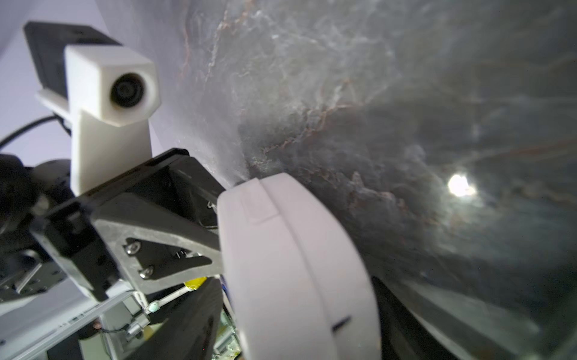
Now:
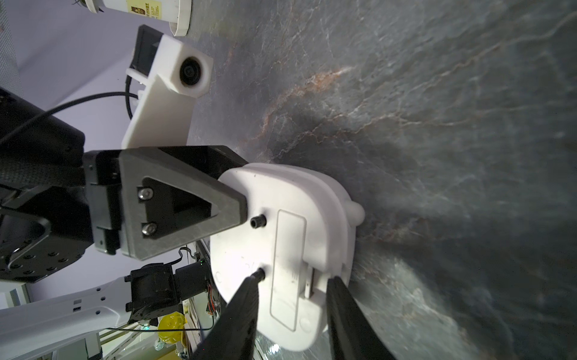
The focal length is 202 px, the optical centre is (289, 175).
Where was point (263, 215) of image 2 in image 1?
moved
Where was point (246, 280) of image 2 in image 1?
moved
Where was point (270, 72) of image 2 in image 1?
out of view
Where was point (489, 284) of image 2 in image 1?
[421, 136]
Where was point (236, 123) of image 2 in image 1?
[165, 51]
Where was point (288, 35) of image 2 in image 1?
out of view
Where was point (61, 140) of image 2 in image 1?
moved
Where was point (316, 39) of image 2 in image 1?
out of view
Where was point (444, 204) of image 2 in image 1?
[365, 48]
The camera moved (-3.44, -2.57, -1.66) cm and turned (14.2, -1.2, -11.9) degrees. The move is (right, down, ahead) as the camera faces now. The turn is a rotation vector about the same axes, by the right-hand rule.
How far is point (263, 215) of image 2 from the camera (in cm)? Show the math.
In image 1: it moved, so can't triangulate
Depth ~ 11.2 cm
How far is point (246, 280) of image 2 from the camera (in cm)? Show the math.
In image 1: it moved, so can't triangulate
Depth ~ 8.8 cm
